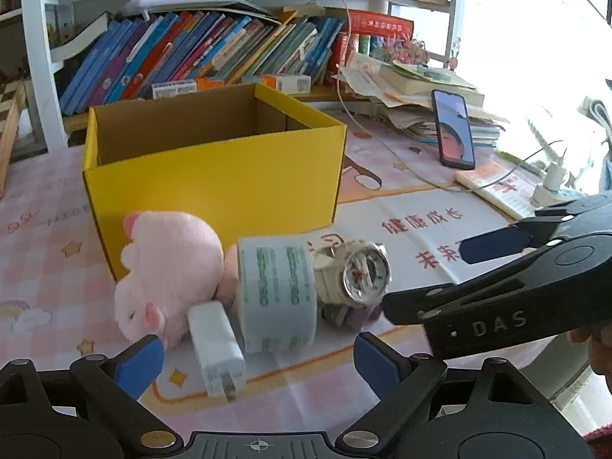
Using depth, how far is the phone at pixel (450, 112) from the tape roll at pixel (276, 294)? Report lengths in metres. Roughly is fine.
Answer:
Approx. 0.57 metres.
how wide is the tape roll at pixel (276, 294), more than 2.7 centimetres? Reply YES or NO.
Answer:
YES.
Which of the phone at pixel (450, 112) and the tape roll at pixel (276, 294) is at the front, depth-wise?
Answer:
The tape roll.
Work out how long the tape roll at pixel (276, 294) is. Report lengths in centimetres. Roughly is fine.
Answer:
Approx. 8 centimetres.
